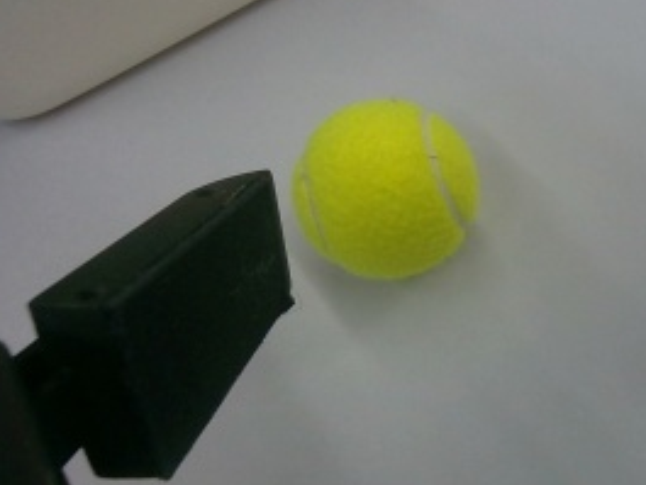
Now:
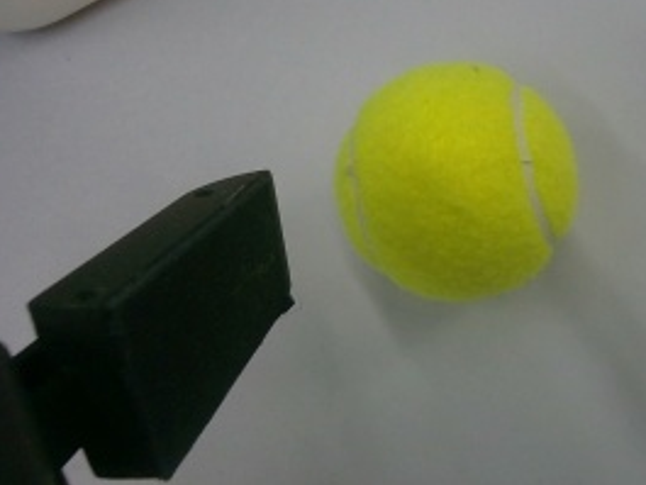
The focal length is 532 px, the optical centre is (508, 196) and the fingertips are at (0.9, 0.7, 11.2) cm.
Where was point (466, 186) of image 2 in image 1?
[388, 172]
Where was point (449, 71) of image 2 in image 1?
[374, 102]
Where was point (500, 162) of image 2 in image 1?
[413, 155]
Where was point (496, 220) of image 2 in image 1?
[412, 196]
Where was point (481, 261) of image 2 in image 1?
[404, 230]
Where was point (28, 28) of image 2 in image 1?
[29, 115]
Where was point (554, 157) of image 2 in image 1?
[454, 154]
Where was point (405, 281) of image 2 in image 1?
[349, 259]
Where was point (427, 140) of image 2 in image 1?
[359, 143]
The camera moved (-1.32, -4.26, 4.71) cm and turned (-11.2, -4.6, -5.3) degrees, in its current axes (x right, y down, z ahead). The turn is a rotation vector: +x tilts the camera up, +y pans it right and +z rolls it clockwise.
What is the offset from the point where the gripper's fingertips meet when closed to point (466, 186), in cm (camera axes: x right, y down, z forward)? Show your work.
Same point in image 1: (388, 172)
Lens distortion: small
Without the rotation = (388, 172) rotated by (11.2, 4.6, 5.3) degrees = (437, 57)
Disparity in y = 57 − 186 = -129 px
Pixels from centre = 57 − 196 = -139 px
Depth = (focal length × move down − pixels from centre × move ahead) / disparity = (532 × (-4.26) − (-139) × 4.71) / (-129) = (-2266.32 − (-654.69)) / (-129) = -1611.63 / (-129) = 12.5 cm
Right of the camera = (x − centre x) × depth / focal length = (466 − 508) × 12.5 / 532 = -1.0 cm
Down from the camera = (y − centre y) × depth / focal length = (186 − 196) × 12.5 / 532 = -0.2 cm
Offset = (right, down, depth) − fingertips = (-1.0, -0.2, 12.5) − (0.9, 0.7, 11.2) = (-1.9, -0.9, 1.3) cm
Between the fingers? no
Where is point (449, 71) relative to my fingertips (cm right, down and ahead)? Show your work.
Same point in image 1: (374, 102)
Lens distortion: small
Without the rotation = (374, 102) rotated by (11.2, 4.6, 5.3) degrees = (427, -19)
Disparity in y = -19 − 71 = -90 px
Pixels from centre = -19 − 196 = -215 px
Depth = (focal length × move down − pixels from centre × move ahead) / disparity = (532 × (-4.26) − (-215) × 4.71) / (-90) = (-2266.32 − (-1012.65)) / (-90) = -1253.67 / (-90) = 13.9 cm
Right of the camera = (x − centre x) × depth / focal length = (449 − 508) × 13.9 / 532 = -1.5 cm
Down from the camera = (y − centre y) × depth / focal length = (71 − 196) × 13.9 / 532 = -3.3 cm
Offset = (right, down, depth) − fingertips = (-1.5, -3.3, 13.9) − (0.9, 0.7, 11.2) = (-2.4, -4.0, 2.7) cm
Between the fingers? no
